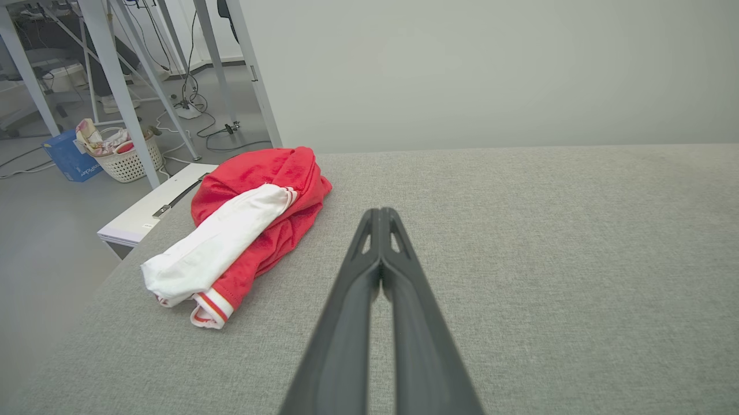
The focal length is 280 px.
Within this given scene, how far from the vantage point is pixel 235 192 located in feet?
1.034

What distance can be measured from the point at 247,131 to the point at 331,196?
1.353 metres

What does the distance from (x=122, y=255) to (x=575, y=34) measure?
111.7 cm

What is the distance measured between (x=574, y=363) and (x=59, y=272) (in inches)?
49.54

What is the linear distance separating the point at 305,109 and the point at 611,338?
0.657m

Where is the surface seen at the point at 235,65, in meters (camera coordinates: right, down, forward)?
(-1.312, -1.294, 2.711)

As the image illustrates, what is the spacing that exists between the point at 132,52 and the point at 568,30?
2563 mm

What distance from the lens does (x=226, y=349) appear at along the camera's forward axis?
223 millimetres

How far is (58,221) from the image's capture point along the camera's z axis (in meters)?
1.010

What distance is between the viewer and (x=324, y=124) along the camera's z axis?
2.254ft

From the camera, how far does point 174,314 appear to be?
0.831ft

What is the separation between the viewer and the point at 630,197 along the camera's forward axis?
0.311 m

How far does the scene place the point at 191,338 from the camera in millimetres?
234

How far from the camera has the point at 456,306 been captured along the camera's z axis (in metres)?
0.230

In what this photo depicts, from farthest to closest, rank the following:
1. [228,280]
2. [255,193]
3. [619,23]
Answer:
[619,23] → [255,193] → [228,280]

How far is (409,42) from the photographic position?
54.7 cm

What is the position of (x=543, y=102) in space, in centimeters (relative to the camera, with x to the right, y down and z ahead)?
(36.4, -20.1, 58.4)

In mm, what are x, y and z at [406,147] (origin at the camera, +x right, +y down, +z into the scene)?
(90, -125, 694)

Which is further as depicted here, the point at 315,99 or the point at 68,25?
the point at 68,25

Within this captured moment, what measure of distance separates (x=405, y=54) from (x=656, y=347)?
0.561 metres

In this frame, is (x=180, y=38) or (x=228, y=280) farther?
(x=180, y=38)

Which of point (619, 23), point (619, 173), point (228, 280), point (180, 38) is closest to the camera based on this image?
point (228, 280)

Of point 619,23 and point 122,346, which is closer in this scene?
point 122,346
